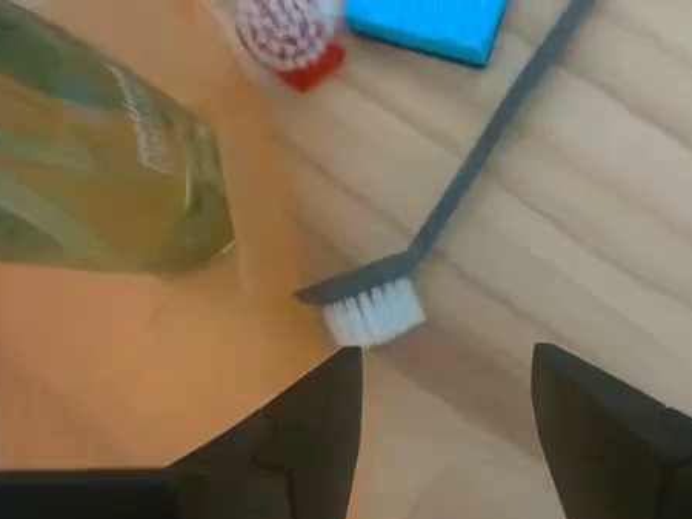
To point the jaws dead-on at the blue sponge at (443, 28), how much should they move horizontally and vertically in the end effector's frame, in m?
0.006 m to the right and 0.080 m up.
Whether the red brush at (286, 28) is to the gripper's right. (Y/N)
N
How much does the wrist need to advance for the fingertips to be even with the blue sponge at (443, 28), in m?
0.128 m.
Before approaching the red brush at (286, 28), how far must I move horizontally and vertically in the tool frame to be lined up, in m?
0.056 m to the left and 0.080 m up.
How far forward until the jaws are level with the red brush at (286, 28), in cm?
About 12.0 cm.
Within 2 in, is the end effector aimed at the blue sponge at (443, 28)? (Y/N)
N
